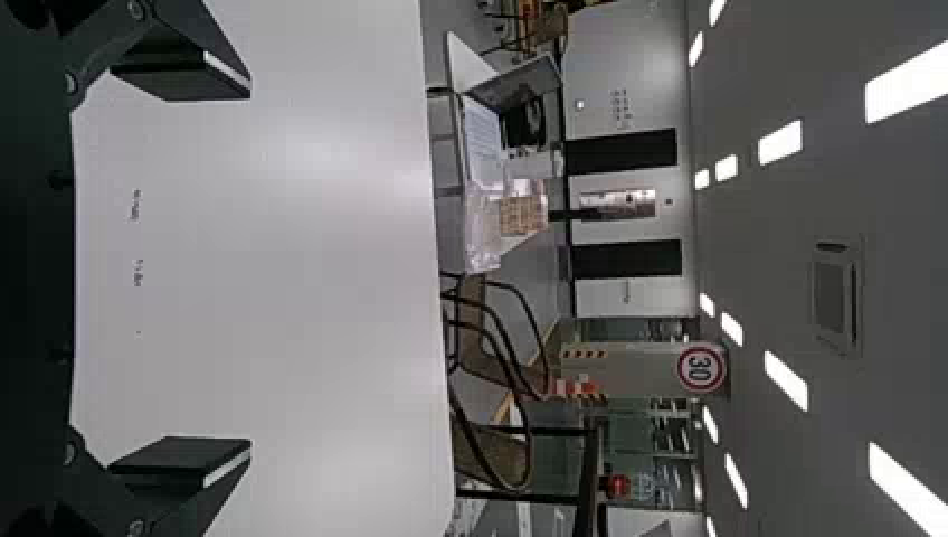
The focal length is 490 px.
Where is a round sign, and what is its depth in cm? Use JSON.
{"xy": [703, 368], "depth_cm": 461.9}
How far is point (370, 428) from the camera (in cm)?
51.5
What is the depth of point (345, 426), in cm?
47.1
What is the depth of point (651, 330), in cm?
1041.1
